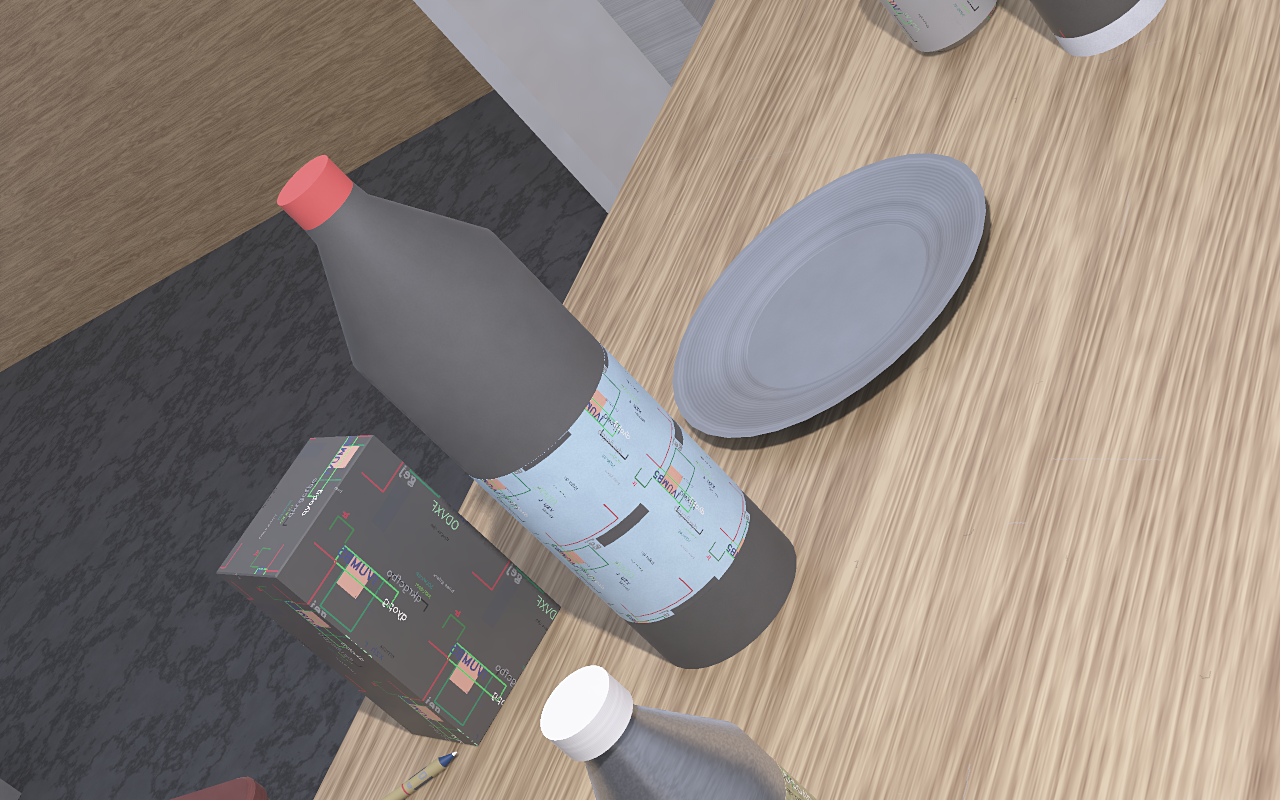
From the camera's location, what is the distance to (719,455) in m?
1.06

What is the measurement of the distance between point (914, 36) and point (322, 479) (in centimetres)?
48.7

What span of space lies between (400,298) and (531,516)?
13.0cm

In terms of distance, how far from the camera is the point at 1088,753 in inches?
29.22

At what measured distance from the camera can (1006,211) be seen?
103.8cm

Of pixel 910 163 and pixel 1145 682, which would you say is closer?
pixel 1145 682

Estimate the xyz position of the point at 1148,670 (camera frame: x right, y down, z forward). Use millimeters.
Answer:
(203, 108, 751)

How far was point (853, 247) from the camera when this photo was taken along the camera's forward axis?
1110 mm

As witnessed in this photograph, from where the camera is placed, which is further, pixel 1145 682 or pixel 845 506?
pixel 845 506

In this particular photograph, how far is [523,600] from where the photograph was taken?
3.428ft

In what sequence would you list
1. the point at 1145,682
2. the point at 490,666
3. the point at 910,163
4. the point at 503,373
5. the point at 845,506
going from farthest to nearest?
the point at 910,163 > the point at 490,666 > the point at 845,506 > the point at 503,373 > the point at 1145,682

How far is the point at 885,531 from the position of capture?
918mm

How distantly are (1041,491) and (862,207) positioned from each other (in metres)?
0.31

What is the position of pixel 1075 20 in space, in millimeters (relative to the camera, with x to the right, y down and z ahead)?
(248, -216, 1072)

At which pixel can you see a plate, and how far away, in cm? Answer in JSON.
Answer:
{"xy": [829, 295], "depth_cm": 109.1}

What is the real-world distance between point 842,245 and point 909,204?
0.05m

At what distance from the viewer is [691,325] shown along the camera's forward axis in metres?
1.15

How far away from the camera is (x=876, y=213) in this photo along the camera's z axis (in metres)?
1.11
